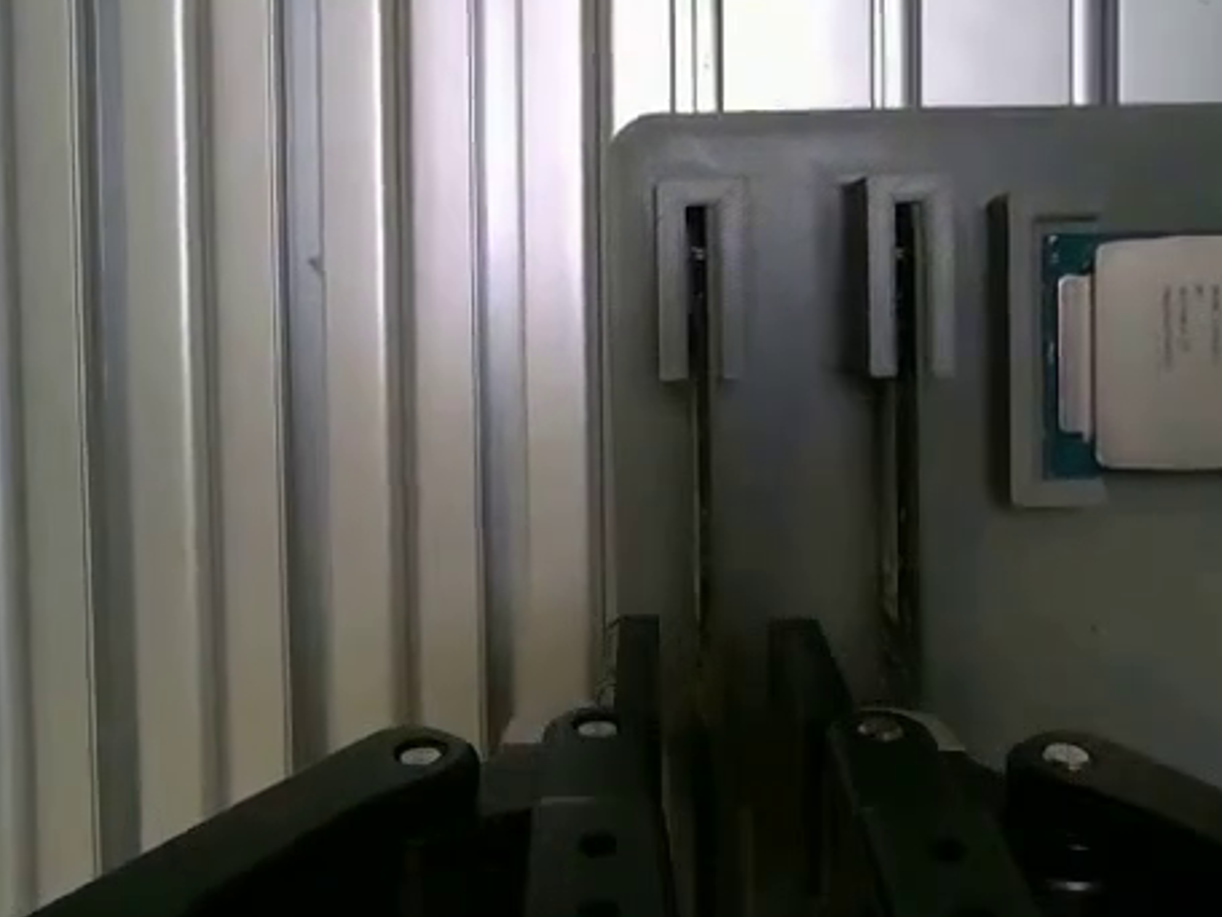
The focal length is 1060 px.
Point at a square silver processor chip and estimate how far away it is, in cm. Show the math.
Location: (1193, 315)
Endpoints: (1196, 237), (1196, 467)
Size in the image = 467 − 237 = 230 px
Physical size ≈ 4.2 cm
Depth = focal length × physical size ÷ size in the image = 1060 × 4.2 ÷ 230 = 19.4 cm
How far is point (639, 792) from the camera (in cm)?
9.5
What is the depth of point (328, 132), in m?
0.211
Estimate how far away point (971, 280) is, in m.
0.201
